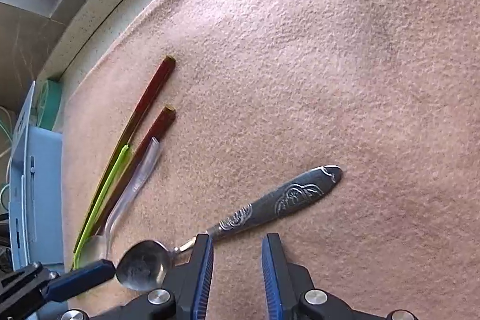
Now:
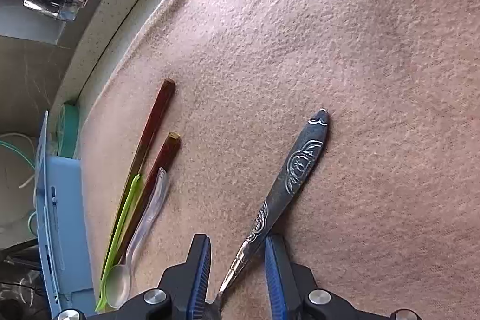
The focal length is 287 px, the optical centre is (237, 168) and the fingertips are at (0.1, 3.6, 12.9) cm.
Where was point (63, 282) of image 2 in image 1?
[34, 254]
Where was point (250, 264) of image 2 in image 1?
[238, 233]
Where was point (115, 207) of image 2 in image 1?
[98, 178]
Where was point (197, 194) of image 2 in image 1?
[189, 162]
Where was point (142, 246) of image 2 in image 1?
[123, 215]
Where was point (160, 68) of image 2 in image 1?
[161, 46]
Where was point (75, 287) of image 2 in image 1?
[45, 261]
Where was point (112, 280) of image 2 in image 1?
[87, 252]
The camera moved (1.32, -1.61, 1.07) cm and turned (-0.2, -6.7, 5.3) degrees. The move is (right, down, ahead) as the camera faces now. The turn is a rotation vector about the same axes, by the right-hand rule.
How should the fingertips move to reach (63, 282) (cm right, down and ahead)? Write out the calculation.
Same point in image 1: (34, 254)
Lens distortion: too large to triangulate
Estimated depth: about 27.1 cm
Right of the camera: about -20.3 cm
Down from the camera: about 13.3 cm
From the fingertips = (right, down, depth) - fingertips = (-20.3, 13.3, 27.1) - (0.1, 3.6, 12.9) = (-20.4, 9.7, 14.2) cm
Would the fingertips close on that exact spot? no
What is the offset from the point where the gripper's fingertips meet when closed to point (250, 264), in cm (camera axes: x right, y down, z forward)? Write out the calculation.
Same point in image 1: (238, 233)
Lens distortion: too large to triangulate
Estimated depth: about 12.4 cm
Right of the camera: about 0.6 cm
Down from the camera: about 4.3 cm
From the fingertips = (right, down, depth) - fingertips = (0.6, 4.3, 12.4) - (0.1, 3.6, 12.9) = (0.5, 0.7, -0.5) cm
Would the fingertips close on that exact spot? yes
